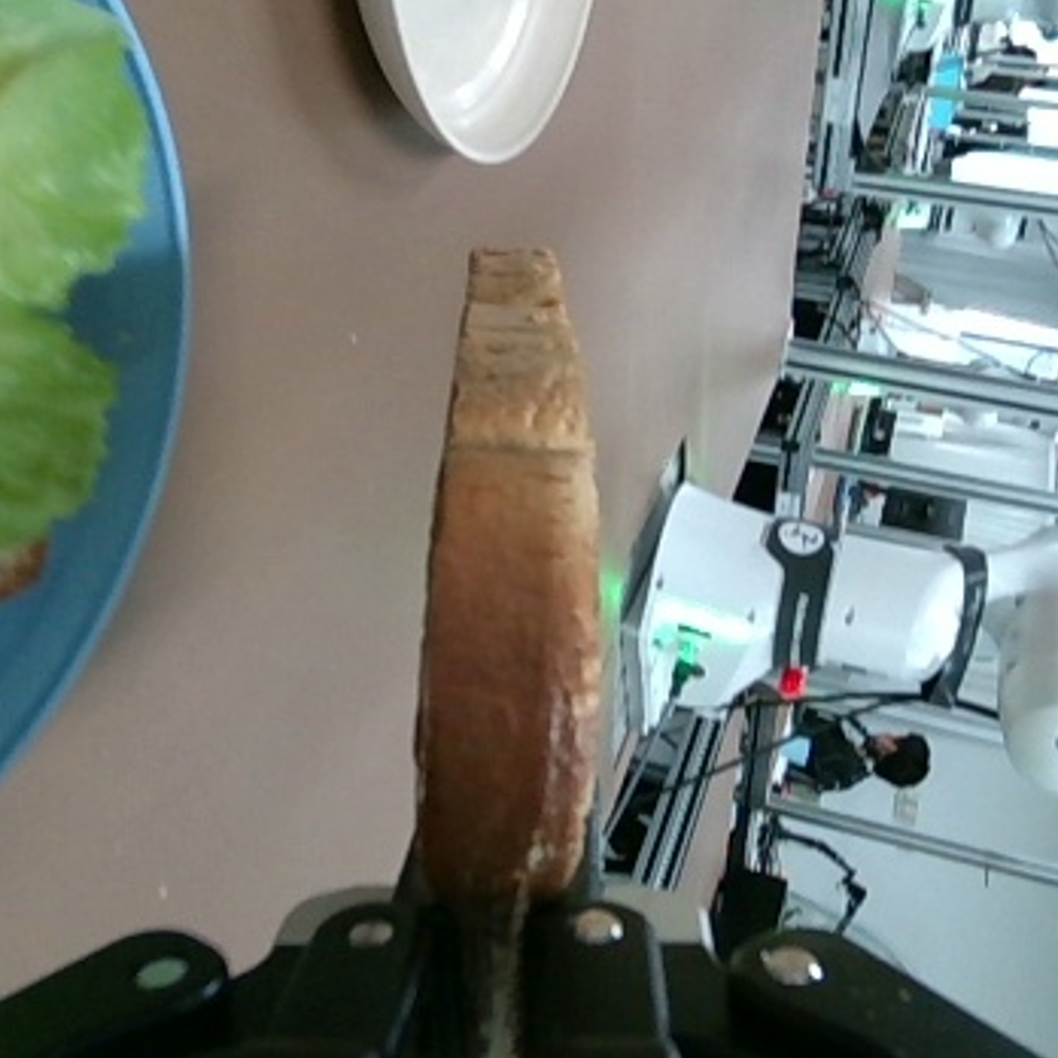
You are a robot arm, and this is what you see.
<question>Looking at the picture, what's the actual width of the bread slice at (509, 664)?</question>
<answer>16 mm.</answer>
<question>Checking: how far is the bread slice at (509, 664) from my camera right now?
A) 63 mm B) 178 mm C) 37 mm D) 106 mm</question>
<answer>D) 106 mm</answer>
